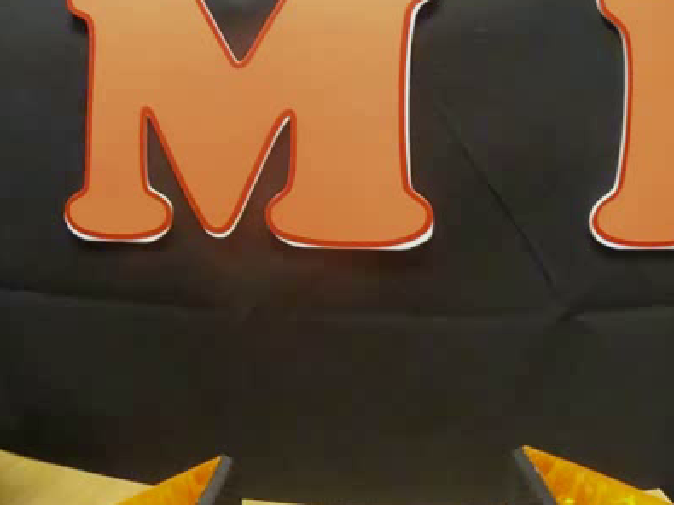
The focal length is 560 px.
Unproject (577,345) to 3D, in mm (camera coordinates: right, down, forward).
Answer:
(259, 117, 542)

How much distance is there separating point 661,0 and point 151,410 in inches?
30.63

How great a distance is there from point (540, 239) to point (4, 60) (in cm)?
62.8

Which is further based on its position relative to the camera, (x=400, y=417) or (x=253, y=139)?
(x=400, y=417)

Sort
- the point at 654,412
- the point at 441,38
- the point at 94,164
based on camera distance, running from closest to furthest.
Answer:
the point at 441,38 < the point at 94,164 < the point at 654,412

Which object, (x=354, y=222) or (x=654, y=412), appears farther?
(x=654, y=412)

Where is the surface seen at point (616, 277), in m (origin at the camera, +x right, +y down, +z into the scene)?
(0.293, 0.032, 0.518)

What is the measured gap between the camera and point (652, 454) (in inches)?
22.99

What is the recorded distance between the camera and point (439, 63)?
1.555ft

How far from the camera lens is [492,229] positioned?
0.511m

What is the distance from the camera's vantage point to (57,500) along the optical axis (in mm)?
580

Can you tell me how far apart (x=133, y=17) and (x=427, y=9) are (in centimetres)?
29.5

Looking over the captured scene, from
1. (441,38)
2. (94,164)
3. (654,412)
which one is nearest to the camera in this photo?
(441,38)

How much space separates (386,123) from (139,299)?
329 mm

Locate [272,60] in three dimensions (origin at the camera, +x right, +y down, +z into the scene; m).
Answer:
(-0.062, -0.203, 0.478)

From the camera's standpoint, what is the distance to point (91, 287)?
1.827 feet

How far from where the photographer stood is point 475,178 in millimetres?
499

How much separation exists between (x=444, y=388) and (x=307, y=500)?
0.261m

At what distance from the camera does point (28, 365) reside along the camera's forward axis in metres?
0.596

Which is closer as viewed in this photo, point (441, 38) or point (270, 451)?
point (441, 38)

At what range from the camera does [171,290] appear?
549 millimetres

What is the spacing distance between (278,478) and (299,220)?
374mm

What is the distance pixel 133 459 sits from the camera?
2.074 feet
